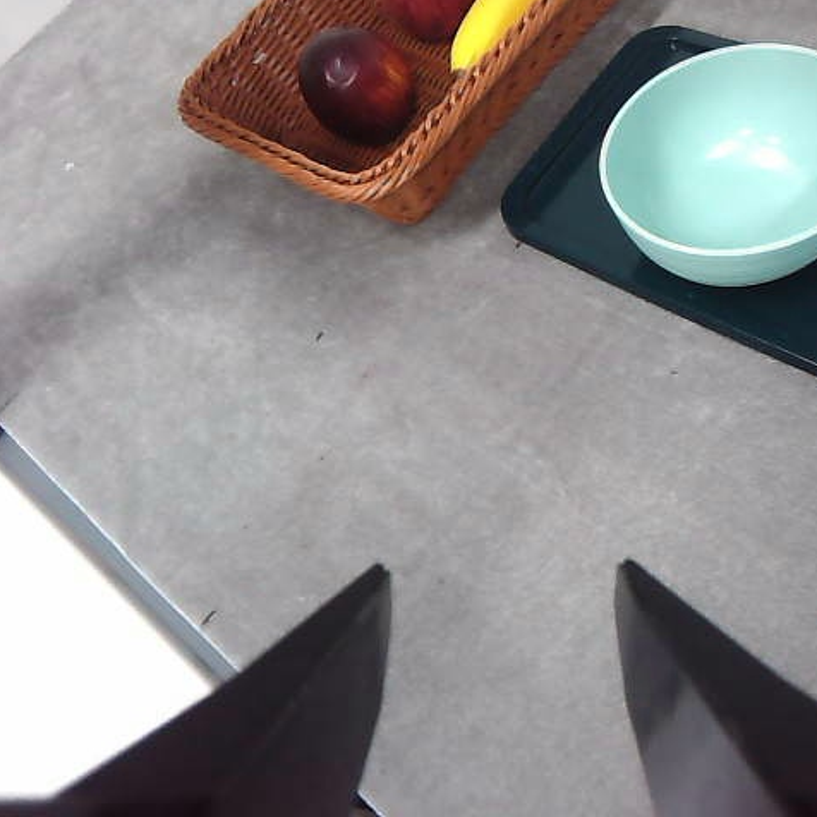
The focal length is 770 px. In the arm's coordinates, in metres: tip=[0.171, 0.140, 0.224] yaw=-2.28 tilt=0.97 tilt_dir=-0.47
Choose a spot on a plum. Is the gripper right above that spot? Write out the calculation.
Plum: pixel (357, 83)
Spot straight below the gripper: (674, 760)
Error right in the picture ~ -0.126 m
Error up in the picture ~ 0.342 m
Picture right, in the arm's axes = (cos(yaw), sin(yaw)) = (cos(-2.28), sin(-2.28)) = (-0.651, -0.759)
Picture up, in the arm's axes = (-sin(yaw), cos(yaw)) = (0.759, -0.651)
Move = error right * picture right + error up * picture up = -0.126 * (-0.651, -0.759) + 0.342 * (0.759, -0.651) = (0.342, -0.127) m
Target = tip + move = (0.171, 0.140) + (0.342, -0.127) = (0.513, 0.013) m
Length of the move = sqrt(0.342**2 + (-0.127)**2) = 0.365 m
Lined up (within 0.02 m)? 0.365 >= 0.02, so no
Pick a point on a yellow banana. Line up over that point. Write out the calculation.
Yellow banana: pixel (495, 19)
Spot straight below the gripper: (674, 760)
Error right in the picture ~ -0.047 m
Error up in the picture ~ 0.371 m
Picture right, in the arm's axes = (cos(yaw), sin(yaw)) = (cos(-2.28), sin(-2.28)) = (-0.651, -0.759)
Picture up, in the arm's axes = (-sin(yaw), cos(yaw)) = (0.759, -0.651)
Move = error right * picture right + error up * picture up = -0.047 * (-0.651, -0.759) + 0.371 * (0.759, -0.651) = (0.312, -0.206) m
Target = tip + move = (0.171, 0.140) + (0.312, -0.206) = (0.483, -0.066) m
Length of the move = sqrt(0.312**2 + (-0.206)**2) = 0.374 m
Lined up before moving (within 0.02 m)? 0.374 >= 0.02, so no
